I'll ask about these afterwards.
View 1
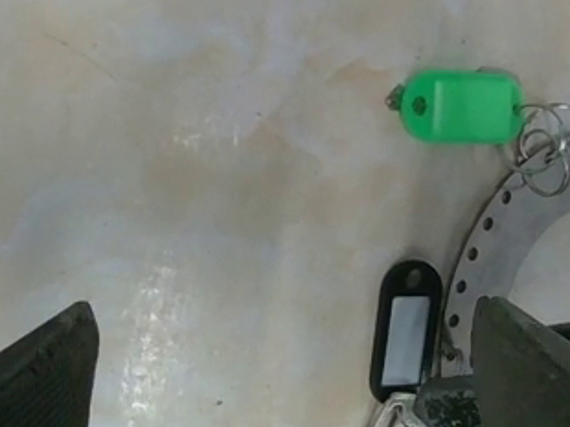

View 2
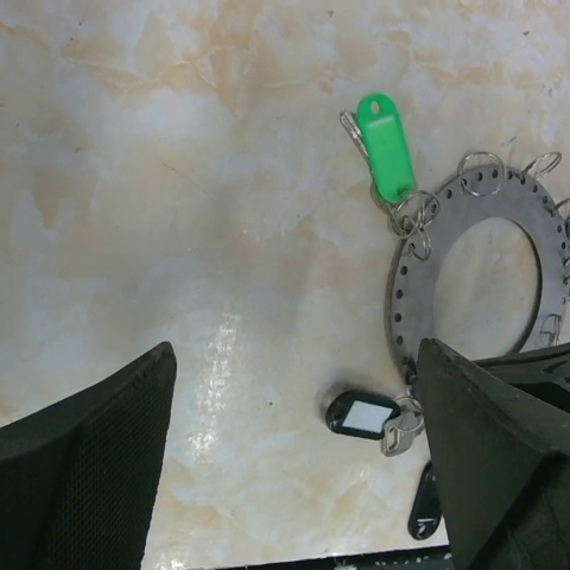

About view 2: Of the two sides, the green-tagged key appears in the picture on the right.
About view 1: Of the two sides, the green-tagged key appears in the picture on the right.
